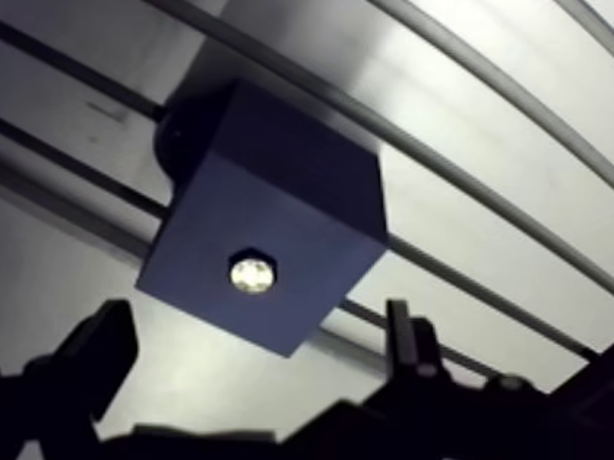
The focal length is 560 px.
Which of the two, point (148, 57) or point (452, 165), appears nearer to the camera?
point (148, 57)

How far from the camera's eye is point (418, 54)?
0.230m

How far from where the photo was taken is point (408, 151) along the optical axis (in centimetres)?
26.5

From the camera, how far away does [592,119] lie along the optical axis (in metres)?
0.240

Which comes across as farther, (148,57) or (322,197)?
(148,57)

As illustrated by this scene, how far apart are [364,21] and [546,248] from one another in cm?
15.9

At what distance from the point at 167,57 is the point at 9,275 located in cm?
16.9

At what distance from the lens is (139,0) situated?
0.724 ft

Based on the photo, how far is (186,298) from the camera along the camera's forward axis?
0.734 ft

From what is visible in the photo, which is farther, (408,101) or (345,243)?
(408,101)

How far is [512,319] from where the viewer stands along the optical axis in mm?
319

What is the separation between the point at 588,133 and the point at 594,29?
0.169 feet

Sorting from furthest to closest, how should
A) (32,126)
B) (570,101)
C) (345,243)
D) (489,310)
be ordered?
(489,310), (32,126), (570,101), (345,243)

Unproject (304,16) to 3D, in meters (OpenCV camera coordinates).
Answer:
(-0.002, -0.089, 0.223)

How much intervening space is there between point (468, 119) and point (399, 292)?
0.360 feet

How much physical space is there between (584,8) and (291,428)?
320mm

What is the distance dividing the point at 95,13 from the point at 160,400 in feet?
0.833

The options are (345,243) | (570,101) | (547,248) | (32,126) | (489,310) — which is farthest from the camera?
(489,310)

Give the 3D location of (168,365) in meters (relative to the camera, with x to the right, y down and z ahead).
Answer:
(-0.088, 0.085, 0.340)

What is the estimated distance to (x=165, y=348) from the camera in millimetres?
330

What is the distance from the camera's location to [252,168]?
0.627ft

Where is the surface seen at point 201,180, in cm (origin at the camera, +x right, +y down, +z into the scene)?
(-3.7, -1.7, 19.1)

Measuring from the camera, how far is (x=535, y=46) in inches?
8.73
